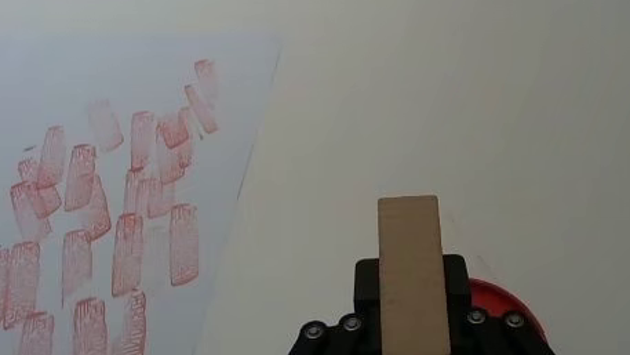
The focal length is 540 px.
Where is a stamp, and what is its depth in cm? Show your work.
Location: (411, 274)
Endpoints: (379, 286), (444, 282)
Apparent size = √((444 − 379)² + (286 − 282)²) = 65 px
True size ≈ 1.8 cm
Depth = focal length × true size / apparent size = 540 × 1.8 / 65 = 15.0 cm
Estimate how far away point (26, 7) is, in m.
0.33
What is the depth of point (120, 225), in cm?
23.7
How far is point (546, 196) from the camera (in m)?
0.24
